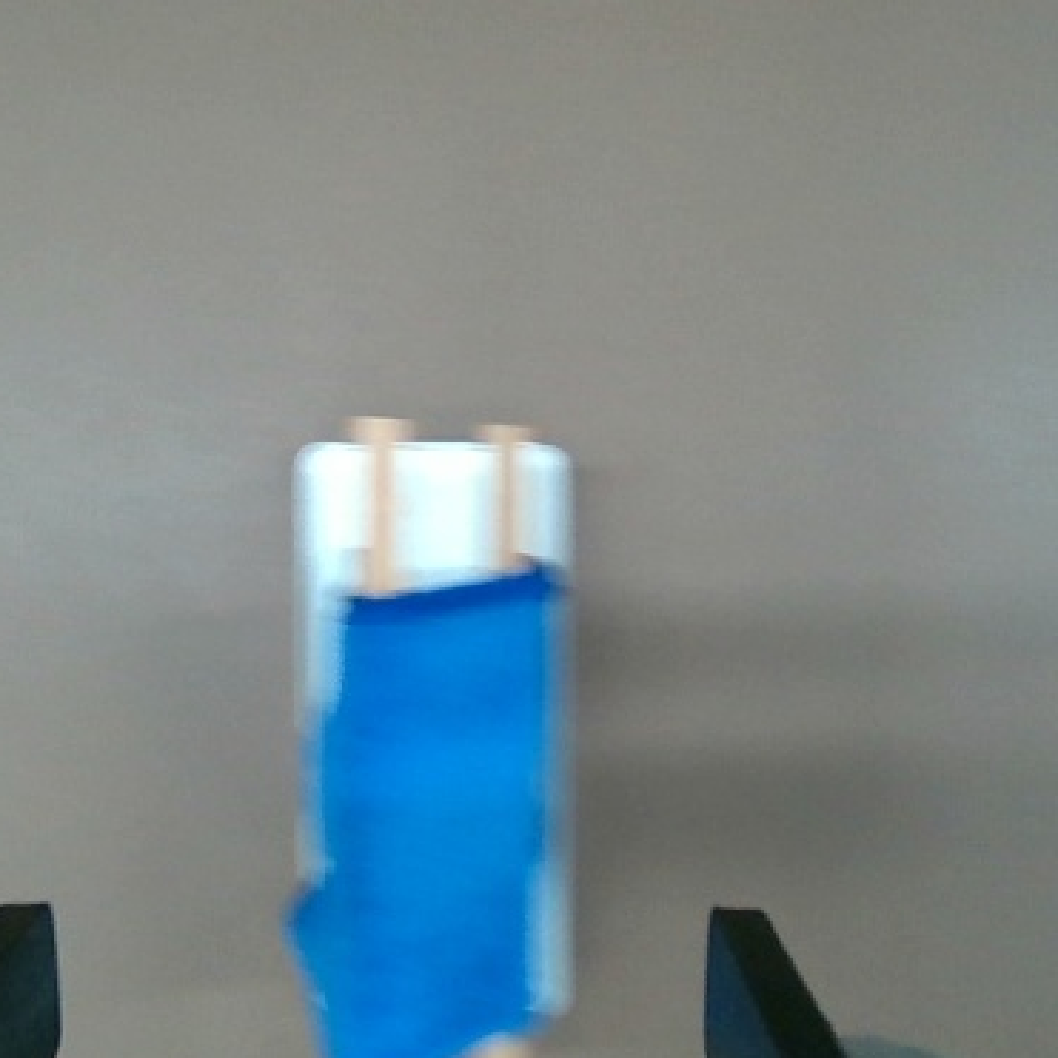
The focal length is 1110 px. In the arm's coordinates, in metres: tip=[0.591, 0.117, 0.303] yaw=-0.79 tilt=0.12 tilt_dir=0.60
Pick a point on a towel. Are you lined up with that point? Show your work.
Towel: at (434, 817)
Going straight down, the gripper lands at: (407, 780)
Offset right in the picture ≈ 0.008 m
Offset up in the picture ≈ -0.012 m
Picture right, in the arm's axes = (cos(yaw), sin(yaw)) = (cos(-0.79), sin(-0.79)) = (0.704, -0.710)
Picture up, in the arm's axes = (-sin(yaw), cos(yaw)) = (0.710, 0.704)
Move = offset right · picture right + offset up · picture up = 0.008 · (0.704, -0.710) + (-0.012) · (0.710, 0.704) = (-0.003, -0.014) m
New position = tip + move = (0.591, 0.117) + (-0.003, -0.014) = (0.588, 0.103) m
Distance to move = √((-0.003)² + (-0.014)²) = 0.014 m
Lined up (within 0.02 m)? 0.014 < 0.02, so yes
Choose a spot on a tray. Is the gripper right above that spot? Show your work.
Tray: at (429, 477)
Going straight down, the gripper lands at: (407, 780)
Offset right in the picture ≈ 0.008 m
Offset up in the picture ≈ 0.100 m
Picture right, in the arm's axes = (cos(yaw), sin(yaw)) = (cos(-0.79), sin(-0.79)) = (0.704, -0.710)
Picture up, in the arm's axes = (-sin(yaw), cos(yaw)) = (0.710, 0.704)
Move = offset right · picture right + offset up · picture up = 0.008 · (0.704, -0.710) + 0.100 · (0.710, 0.704) = (0.077, 0.065) m
New position = tip + move = (0.591, 0.117) + (0.077, 0.065) = (0.668, 0.182) m
Distance to move = √(0.077² + 0.065²) = 0.101 m
Lined up (within 0.02 m)? 0.101 ≥ 0.02, so no
